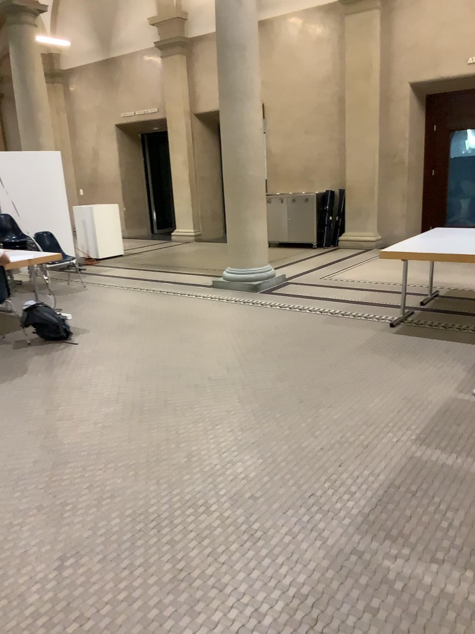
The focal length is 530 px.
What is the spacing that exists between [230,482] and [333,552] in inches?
26.2

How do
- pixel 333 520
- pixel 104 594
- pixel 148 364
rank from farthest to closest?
pixel 148 364, pixel 333 520, pixel 104 594

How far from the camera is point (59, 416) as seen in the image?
3449 mm

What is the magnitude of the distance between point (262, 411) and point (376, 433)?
733 millimetres

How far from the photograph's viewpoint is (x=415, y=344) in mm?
4391

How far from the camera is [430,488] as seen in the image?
246 centimetres

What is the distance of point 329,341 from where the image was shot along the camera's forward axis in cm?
457

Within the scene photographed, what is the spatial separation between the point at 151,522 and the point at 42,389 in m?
1.93

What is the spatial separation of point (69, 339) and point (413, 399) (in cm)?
316

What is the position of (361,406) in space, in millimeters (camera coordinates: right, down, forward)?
(795, 612, 3348)

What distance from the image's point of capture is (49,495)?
2586 mm

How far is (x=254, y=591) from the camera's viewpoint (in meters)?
1.93

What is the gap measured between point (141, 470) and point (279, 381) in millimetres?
1371

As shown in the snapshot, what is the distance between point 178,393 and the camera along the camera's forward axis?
12.1 ft

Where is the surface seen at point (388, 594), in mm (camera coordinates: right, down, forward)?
(545, 1018, 1882)

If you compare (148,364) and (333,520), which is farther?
(148,364)

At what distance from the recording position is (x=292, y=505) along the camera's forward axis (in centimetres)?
240

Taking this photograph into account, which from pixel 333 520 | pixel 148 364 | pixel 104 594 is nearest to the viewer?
pixel 104 594

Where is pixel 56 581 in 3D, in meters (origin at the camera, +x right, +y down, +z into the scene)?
(-0.69, 1.05, 2.03)

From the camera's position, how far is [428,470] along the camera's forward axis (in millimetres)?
2600

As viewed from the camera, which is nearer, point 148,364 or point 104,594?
point 104,594

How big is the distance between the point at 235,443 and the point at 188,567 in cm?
97
